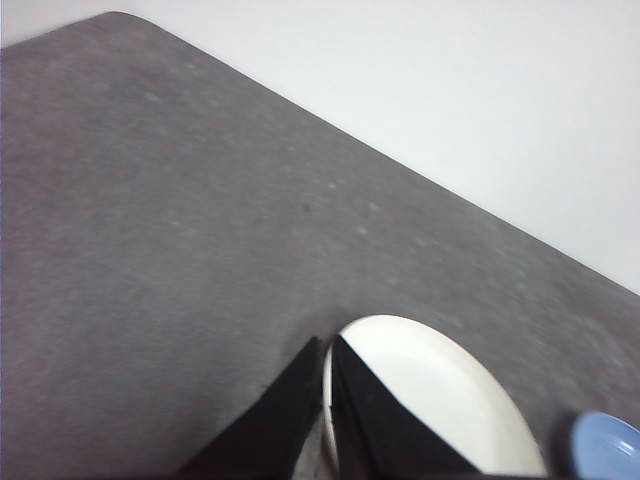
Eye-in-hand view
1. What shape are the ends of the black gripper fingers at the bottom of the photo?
Pointed, roughly triangular
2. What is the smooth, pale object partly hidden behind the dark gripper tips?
It looks like a white plate.
3. the white plate at (440, 399) or the spot at pixel (7, 343) nearer to camera
Answer in JSON.
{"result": "spot at pixel (7, 343)"}
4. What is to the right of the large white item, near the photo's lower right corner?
A blue round object, partly cut off by the photo's edge, is to its right.
